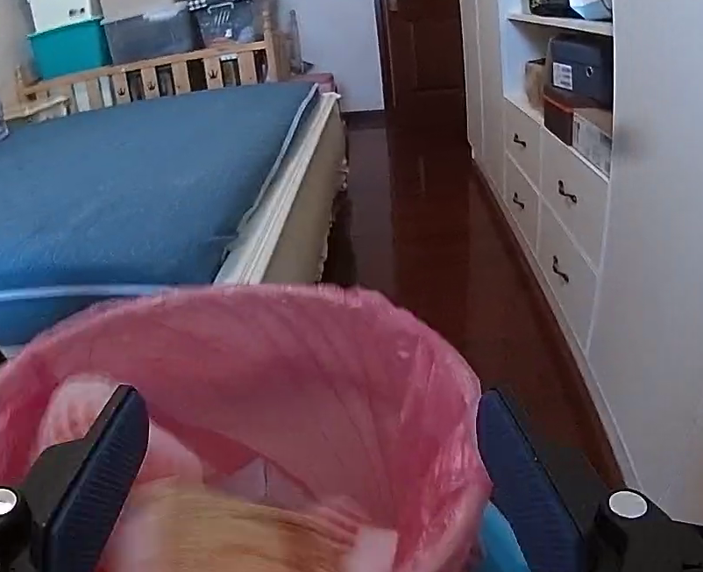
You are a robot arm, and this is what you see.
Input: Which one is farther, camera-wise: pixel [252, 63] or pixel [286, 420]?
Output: That's pixel [252, 63].
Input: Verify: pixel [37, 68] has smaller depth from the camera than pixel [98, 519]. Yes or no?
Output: no
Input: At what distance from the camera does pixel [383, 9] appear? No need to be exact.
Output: I'd say 3276 millimetres.
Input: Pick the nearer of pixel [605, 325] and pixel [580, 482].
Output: That would be pixel [580, 482].
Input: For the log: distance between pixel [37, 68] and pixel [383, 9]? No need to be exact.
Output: Best guess: 2358 millimetres.
